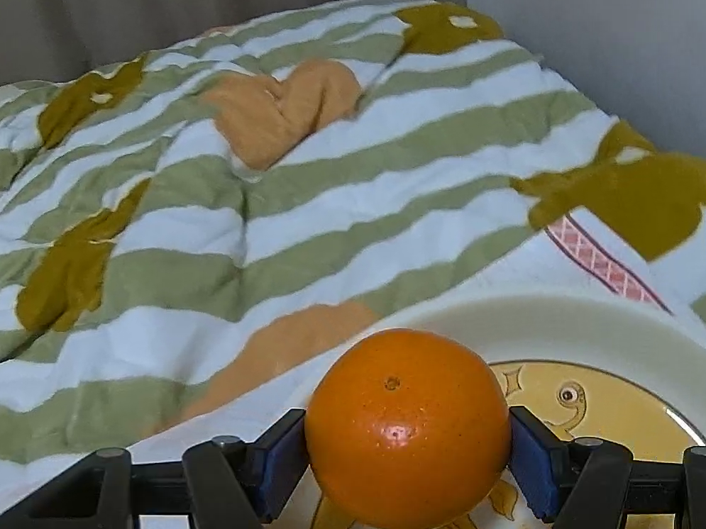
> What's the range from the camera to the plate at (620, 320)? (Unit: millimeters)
194
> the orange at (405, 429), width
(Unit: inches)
2.1
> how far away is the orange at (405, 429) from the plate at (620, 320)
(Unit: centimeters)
11.2
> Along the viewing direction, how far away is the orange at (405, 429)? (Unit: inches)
4.8
